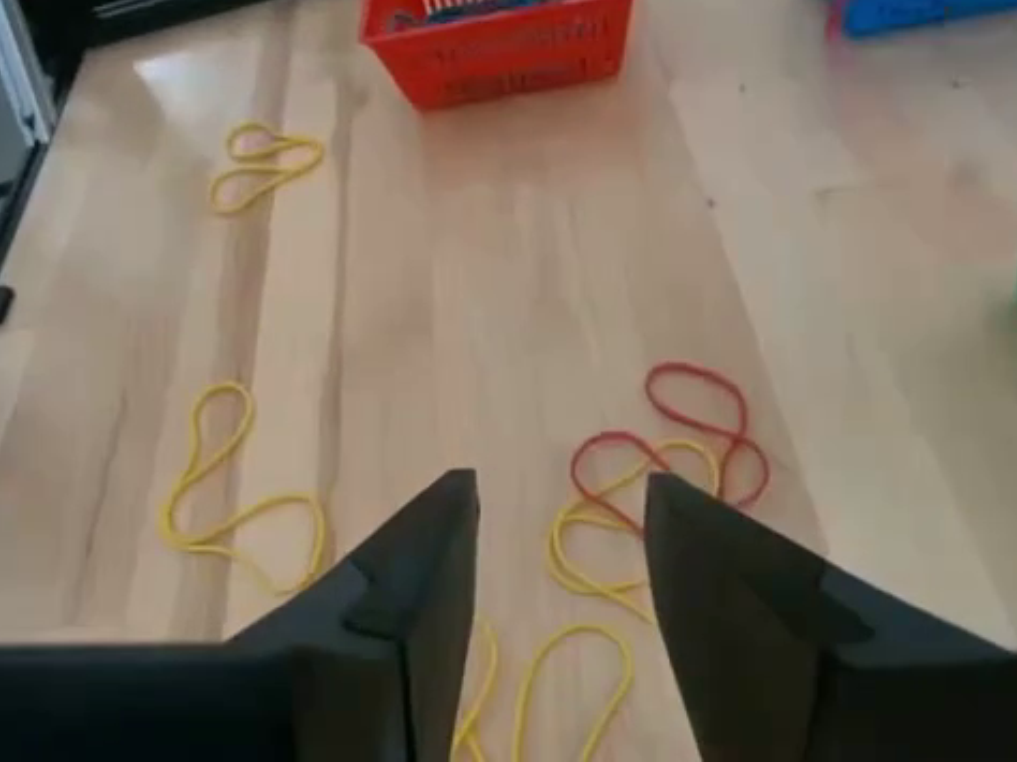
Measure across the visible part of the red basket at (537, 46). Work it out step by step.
Actual span ≈ 13.6 cm
Opposite edges: (374, 49), (623, 49)
Apparent span = 623 - 374 = 249 px
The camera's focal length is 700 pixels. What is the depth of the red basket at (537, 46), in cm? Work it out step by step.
Depth = focal length × actual span / apparent span = 700 × 13.6 / 249 = 38.2 cm
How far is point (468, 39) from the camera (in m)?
0.370
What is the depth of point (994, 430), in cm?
25.5
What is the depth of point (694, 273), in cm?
31.8
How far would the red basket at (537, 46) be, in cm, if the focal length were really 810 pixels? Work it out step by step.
Depth = focal length × actual span / apparent span = 810 × 13.6 / 249 = 44.2 cm
